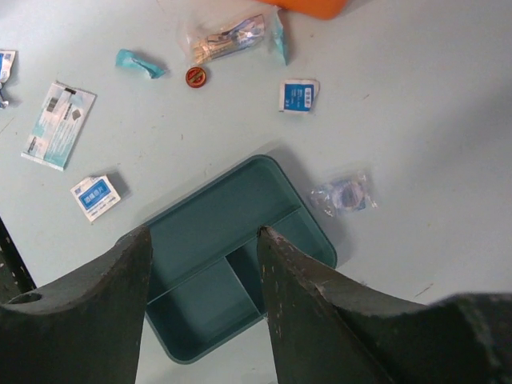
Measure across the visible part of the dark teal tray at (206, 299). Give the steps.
Physical size ~ 16.0 cm
Edge pixels: (185, 198), (261, 318)
Size in the image = sqrt((261 - 185)**2 + (318 - 198)**2) = 142 px
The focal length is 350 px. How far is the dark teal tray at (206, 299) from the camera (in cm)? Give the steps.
Distance from the camera = focal length * physical size / size in the image = 350 * 16.0 / 142 = 39.4 cm
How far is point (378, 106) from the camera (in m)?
0.42
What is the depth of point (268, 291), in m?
0.12
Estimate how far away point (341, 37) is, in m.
0.44
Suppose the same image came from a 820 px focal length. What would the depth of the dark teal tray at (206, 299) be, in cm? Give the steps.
Distance from the camera = focal length * physical size / size in the image = 820 * 16.0 / 142 = 92.4 cm
